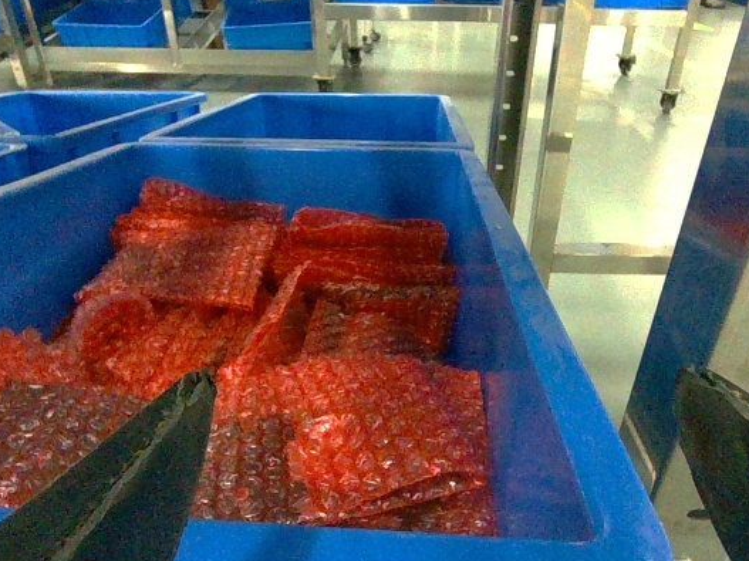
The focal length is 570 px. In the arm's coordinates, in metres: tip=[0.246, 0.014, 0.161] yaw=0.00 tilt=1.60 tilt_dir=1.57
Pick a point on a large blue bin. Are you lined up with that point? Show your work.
Large blue bin: pixel (522, 340)
Going straight down, the gripper lands at: (427, 557)
Error right in the image ≈ 0.040 m
Error up in the image ≈ 0.097 m
Image right, in the arm's axes = (cos(yaw), sin(yaw)) = (cos(0.00), sin(0.00)) = (1.000, 0.000)
Image up, in the arm's axes = (-sin(yaw), cos(yaw)) = (0.000, 1.000)
Move = error right × image right + error up × image up = 0.040 × (1.000, 0.000) + 0.097 × (0.000, 1.000) = (0.040, 0.097) m
Target = tip + move = (0.246, 0.014) + (0.040, 0.097) = (0.286, 0.111) m
Length of the move = √(0.040² + 0.097²) = 0.105 m
Lined up (within 0.02 m)? 0.105 ≥ 0.02, so no
